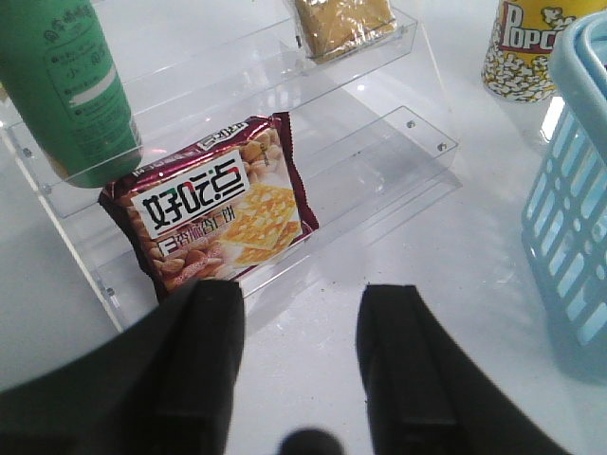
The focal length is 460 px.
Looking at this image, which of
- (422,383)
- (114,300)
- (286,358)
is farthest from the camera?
(114,300)

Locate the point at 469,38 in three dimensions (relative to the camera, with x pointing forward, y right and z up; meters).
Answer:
(0.645, 0.228, 0.231)

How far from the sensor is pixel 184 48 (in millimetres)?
639

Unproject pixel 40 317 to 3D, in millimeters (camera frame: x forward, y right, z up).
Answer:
(387, -217, -91)

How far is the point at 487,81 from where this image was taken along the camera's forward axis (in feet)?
1.853

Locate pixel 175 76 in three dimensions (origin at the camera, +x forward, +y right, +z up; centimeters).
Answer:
(58.9, -16.2, 16.4)

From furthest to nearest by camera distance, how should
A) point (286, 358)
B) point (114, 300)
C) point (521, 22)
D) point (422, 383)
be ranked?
point (521, 22), point (114, 300), point (286, 358), point (422, 383)

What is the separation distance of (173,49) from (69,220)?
299mm

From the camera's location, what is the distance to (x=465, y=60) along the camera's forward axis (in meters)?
0.612

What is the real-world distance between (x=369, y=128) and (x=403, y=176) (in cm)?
8.1

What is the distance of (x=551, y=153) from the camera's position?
36.0 cm

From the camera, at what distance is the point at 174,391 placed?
0.256 feet

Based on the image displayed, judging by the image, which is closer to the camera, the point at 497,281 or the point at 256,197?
the point at 256,197

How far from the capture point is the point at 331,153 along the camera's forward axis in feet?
1.657

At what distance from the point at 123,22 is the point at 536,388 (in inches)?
26.89

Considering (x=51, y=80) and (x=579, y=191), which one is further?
(x=579, y=191)

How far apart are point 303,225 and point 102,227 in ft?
0.639

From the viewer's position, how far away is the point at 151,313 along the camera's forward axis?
9.7cm

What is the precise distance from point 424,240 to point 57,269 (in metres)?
0.331

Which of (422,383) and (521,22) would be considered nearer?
(422,383)

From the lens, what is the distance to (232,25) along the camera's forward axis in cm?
67.6

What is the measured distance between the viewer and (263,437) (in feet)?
1.065

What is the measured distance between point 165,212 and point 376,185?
231 mm
